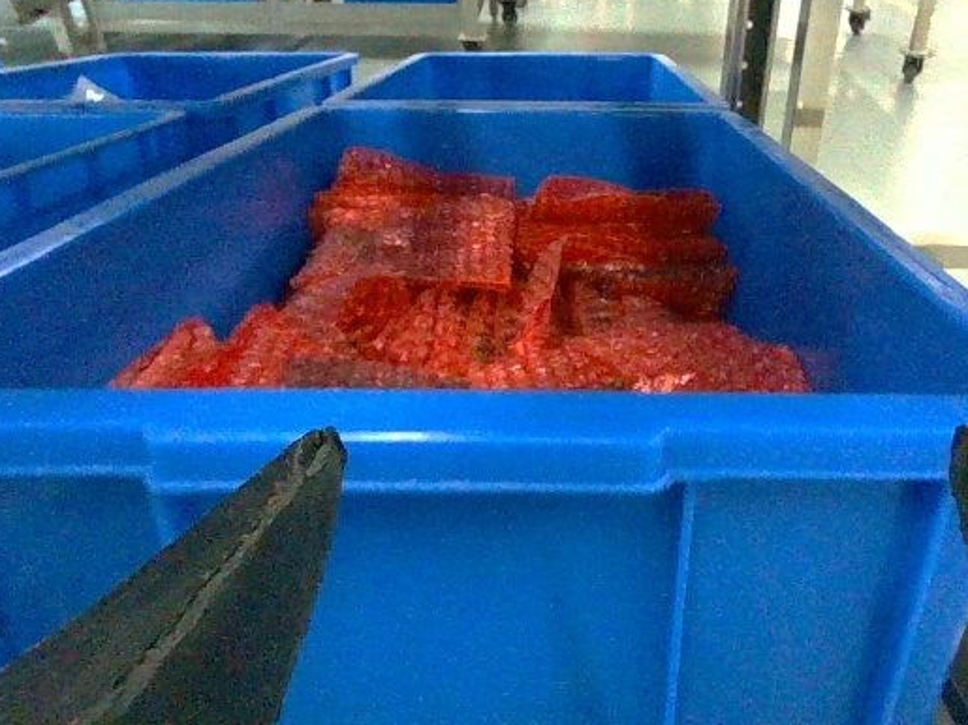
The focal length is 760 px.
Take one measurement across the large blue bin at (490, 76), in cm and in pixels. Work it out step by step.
Physical size ≈ 34.4 cm
Opposite edges: (379, 75), (696, 80)
Size in the image = √((696 - 379)² + (80 - 75)²) = 317 px
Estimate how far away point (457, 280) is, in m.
0.46
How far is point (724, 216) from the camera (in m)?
0.56
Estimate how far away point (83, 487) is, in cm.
19.9
